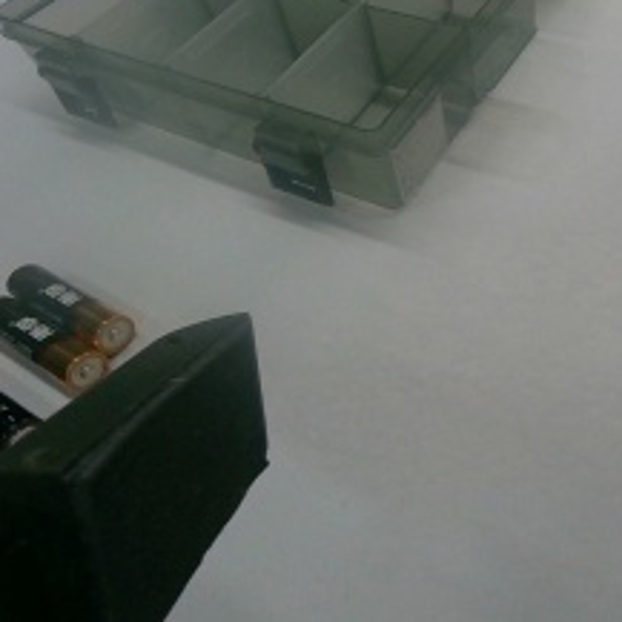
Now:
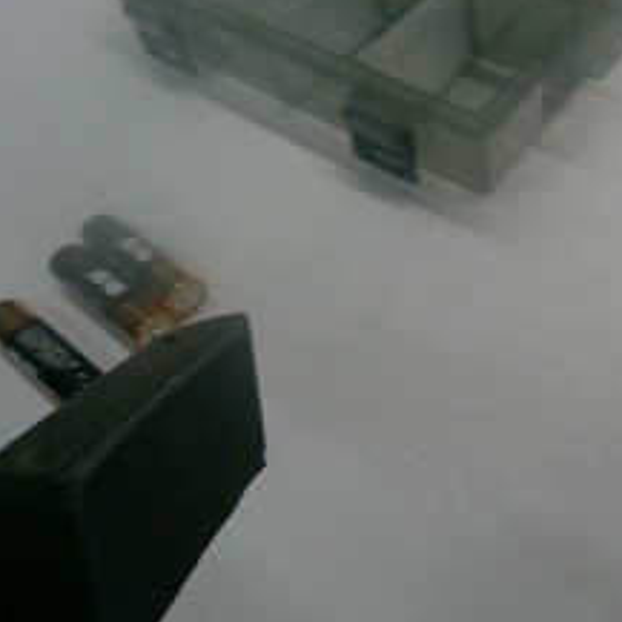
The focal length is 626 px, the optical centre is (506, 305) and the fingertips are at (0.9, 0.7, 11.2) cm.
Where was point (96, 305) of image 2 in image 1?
[23, 351]
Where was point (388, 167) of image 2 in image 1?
[304, 194]
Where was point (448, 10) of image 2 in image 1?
[349, 42]
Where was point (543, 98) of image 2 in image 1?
[444, 114]
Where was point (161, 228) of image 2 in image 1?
[86, 274]
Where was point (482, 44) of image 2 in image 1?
[389, 72]
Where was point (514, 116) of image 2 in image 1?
[414, 130]
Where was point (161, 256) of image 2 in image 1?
[86, 298]
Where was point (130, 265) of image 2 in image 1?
[56, 309]
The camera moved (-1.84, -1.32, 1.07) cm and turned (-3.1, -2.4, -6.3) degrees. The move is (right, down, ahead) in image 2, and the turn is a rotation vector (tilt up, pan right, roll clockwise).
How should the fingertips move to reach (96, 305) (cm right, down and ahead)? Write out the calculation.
Match in image 1: (23, 351)
Lens distortion: small
Without the rotation = (23, 351) rotated by (3.1, 2.4, 6.3) degrees = (63, 266)
Disparity in y = 266 - 305 = -39 px
Pixels from centre = 266 - 305 = -39 px
Depth = (focal length * move down - pixels from centre * move ahead) / disparity = (626 * (-1.32) - (-39) * 1.07) / (-39) = (-826.32 - (-41.73)) / (-39) = -784.59 / (-39) = 20.1 cm
Right of the camera = (x - centre x) * depth / focal length = (96 - 506) * 20.1 / 626 = -13.2 cm
Down from the camera = (y - centre y) * depth / focal length = (305 - 305) * 20.1 / 626 = 0.0 cm
Offset = (right, down, depth) - fingertips = (-13.2, 0.0, 20.1) - (0.9, 0.7, 11.2) = (-14.1, -0.7, 8.9) cm
Would the fingertips close on that exact spot? no
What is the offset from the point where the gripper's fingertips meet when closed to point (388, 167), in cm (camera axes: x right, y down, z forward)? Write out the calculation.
Match in image 1: (304, 194)
Lens distortion: small
Without the rotation = (304, 194) rotated by (3.1, 2.4, 6.3) degrees = (345, 140)
Disparity in x = 345 - 388 = -43 px
Pixels from centre = 345 - 506 = -161 px
Depth = (focal length * move right - pixels from centre * move ahead) / disparity = (626 * (-1.84) - (-161) * 1.07) / (-43) = (-1151.84 - (-172.27)) / (-43) = -979.57 / (-43) = 22.8 cm
Right of the camera = (x - centre x) * depth / focal length = (388 - 506) * 22.8 / 626 = -4.3 cm
Down from the camera = (y - centre y) * depth / focal length = (167 - 305) * 22.8 / 626 = -5.0 cm
Offset = (right, down, depth) - fingertips = (-4.3, -5.0, 22.8) - (0.9, 0.7, 11.2) = (-5.2, -5.7, 11.6) cm
Would the fingertips close on that exact spot? no
